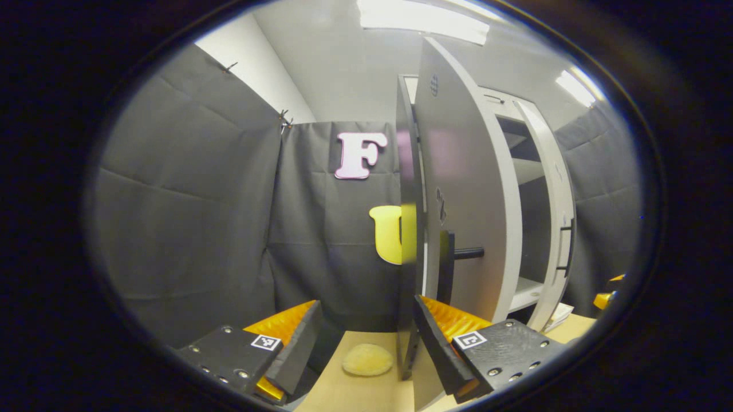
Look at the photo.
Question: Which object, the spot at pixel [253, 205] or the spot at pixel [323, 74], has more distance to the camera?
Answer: The spot at pixel [323, 74].

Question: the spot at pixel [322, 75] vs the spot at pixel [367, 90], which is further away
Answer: The spot at pixel [367, 90].

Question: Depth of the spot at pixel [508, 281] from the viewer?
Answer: About 3.6 in.

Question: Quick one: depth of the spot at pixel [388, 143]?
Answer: About 38.8 in.

